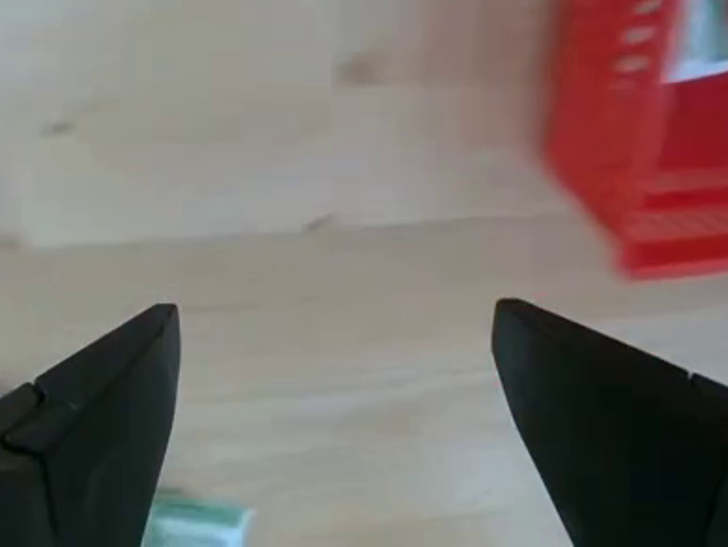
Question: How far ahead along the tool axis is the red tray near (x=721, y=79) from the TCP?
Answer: That'd be 11.3 centimetres.

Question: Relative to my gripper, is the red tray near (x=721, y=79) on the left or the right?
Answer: Confirmed: right.

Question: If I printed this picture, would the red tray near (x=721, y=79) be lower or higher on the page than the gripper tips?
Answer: In the picture, the red tray near (x=721, y=79) appears higher than the gripper tips.

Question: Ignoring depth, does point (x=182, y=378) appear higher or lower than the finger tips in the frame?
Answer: Point (x=182, y=378) is lower in the frame.

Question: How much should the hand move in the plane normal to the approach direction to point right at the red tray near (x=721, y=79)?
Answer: Move 14.2 centimetres right and 2.9 centimetres up.

